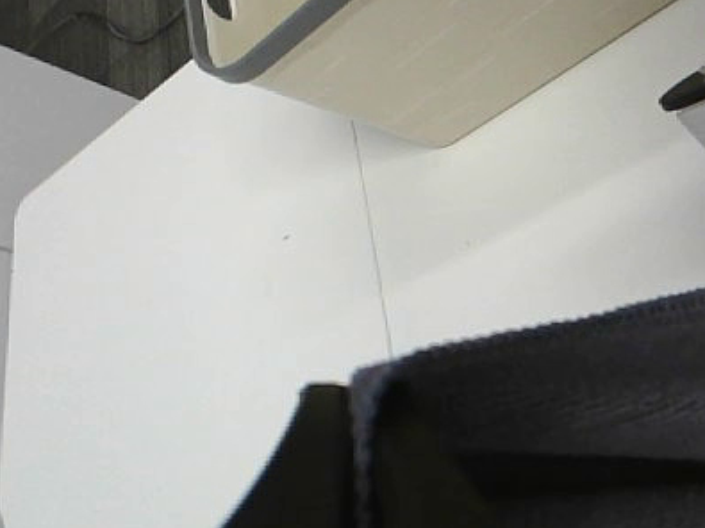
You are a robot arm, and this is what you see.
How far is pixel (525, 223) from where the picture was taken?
61.0 cm

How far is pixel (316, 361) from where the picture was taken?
72.5 cm

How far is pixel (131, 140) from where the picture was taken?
101.1 cm

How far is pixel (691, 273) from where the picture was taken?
52.2 cm

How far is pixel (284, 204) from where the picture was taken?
79.6 cm

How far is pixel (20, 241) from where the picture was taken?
114.7 cm

